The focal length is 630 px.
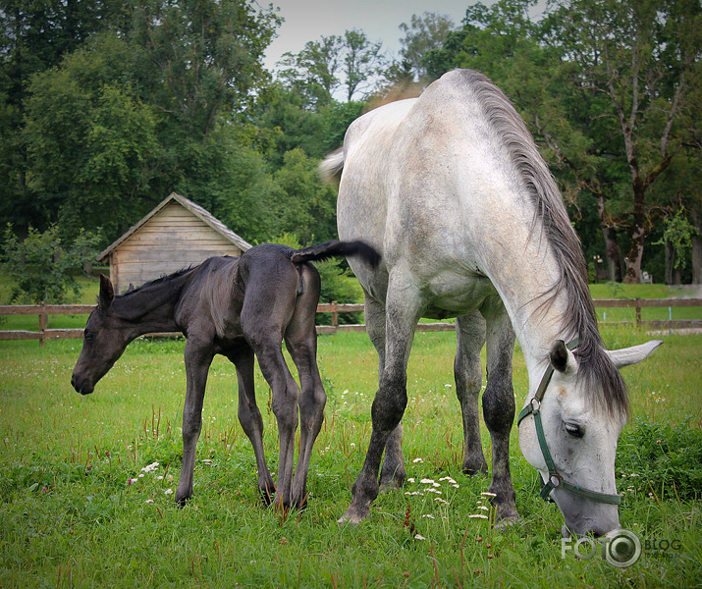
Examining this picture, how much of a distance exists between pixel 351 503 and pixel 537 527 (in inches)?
46.4

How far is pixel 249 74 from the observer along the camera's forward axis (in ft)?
89.3

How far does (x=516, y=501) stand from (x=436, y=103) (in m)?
2.79

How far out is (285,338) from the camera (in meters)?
4.51

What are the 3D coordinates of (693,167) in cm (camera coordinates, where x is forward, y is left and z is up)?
(3153, -1728, 641)

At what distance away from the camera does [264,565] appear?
124 inches

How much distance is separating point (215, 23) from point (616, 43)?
20407mm

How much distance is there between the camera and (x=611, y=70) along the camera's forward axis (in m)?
32.6

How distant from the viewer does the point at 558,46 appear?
120 feet

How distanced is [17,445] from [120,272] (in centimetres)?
1284

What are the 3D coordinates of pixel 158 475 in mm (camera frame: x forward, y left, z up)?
(4910, 1511, -1422)

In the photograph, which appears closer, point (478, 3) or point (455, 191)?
point (455, 191)

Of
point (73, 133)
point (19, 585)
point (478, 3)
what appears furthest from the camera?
point (478, 3)

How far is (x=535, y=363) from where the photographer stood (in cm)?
317

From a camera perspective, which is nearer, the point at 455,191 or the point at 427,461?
the point at 455,191

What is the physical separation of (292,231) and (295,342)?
1523 inches

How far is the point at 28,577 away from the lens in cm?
315

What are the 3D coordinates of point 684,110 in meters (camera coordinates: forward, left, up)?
(30.62, -16.35, 9.02)

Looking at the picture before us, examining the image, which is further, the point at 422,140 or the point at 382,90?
the point at 382,90

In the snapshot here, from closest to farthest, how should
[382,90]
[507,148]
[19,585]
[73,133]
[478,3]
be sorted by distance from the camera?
[19,585] < [507,148] < [382,90] < [73,133] < [478,3]

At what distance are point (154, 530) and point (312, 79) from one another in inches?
2039

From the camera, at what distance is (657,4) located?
1195 inches

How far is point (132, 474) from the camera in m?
4.98
